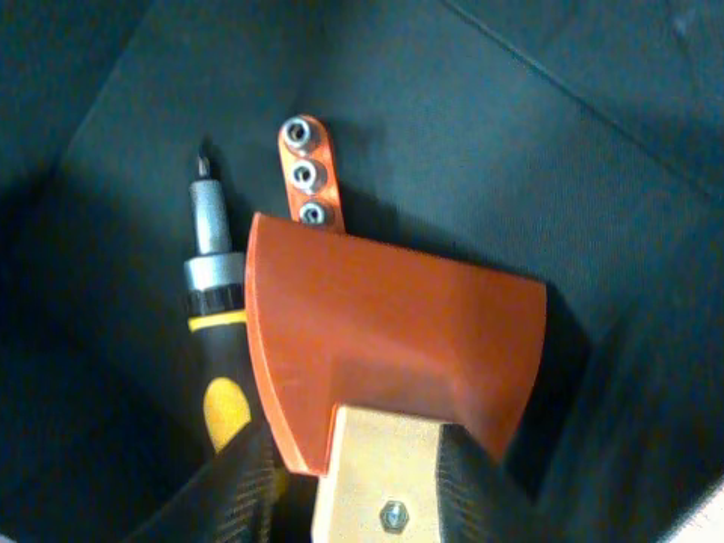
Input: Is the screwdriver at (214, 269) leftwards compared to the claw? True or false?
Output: true
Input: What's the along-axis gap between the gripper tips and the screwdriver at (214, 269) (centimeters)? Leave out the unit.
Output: 7.0
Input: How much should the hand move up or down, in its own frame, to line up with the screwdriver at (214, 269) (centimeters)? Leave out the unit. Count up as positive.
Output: 0.6
